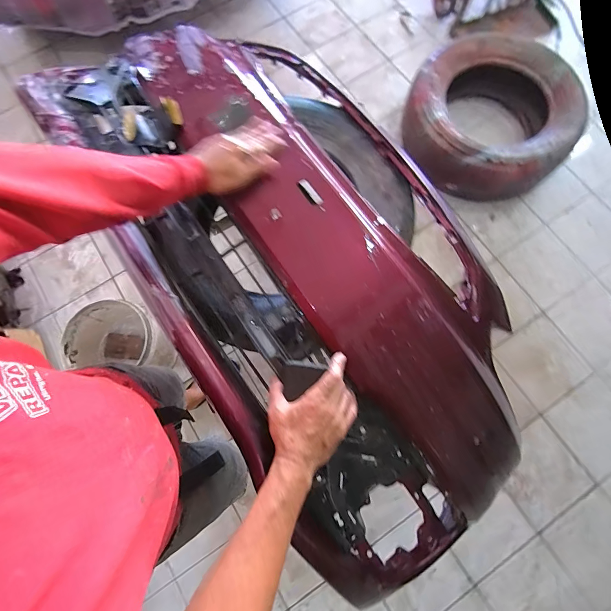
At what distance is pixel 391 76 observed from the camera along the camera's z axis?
166.4 centimetres

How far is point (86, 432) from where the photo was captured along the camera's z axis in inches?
11.33

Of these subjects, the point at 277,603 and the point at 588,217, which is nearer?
the point at 277,603

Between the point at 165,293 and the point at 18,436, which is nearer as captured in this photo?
the point at 18,436

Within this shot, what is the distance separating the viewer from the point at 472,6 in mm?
1721

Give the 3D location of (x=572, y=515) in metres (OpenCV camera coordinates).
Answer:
(0.950, 0.749, 1.170)

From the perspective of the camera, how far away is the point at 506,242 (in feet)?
4.84

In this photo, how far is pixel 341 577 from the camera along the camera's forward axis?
518mm

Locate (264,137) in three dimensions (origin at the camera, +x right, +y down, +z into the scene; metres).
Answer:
(-0.070, -0.289, 0.564)

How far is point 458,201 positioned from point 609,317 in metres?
0.79

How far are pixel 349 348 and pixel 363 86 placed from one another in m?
1.73

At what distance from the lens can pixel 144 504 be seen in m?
0.31

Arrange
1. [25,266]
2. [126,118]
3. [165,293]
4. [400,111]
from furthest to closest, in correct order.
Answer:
[400,111], [25,266], [126,118], [165,293]

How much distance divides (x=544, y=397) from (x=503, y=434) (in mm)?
909

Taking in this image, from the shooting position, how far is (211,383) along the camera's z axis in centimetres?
48.7

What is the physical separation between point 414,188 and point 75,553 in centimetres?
69.2

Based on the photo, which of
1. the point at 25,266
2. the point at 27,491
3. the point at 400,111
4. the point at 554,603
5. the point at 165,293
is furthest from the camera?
the point at 400,111

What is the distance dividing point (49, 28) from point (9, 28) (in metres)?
0.25

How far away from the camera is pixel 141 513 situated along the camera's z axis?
30.2 centimetres

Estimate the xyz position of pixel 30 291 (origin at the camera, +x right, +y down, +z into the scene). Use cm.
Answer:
(-117.3, -5.8, 140.2)

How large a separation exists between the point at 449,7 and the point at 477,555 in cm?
251.3

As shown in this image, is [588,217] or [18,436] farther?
[588,217]

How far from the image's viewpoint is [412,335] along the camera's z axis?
20.21 inches
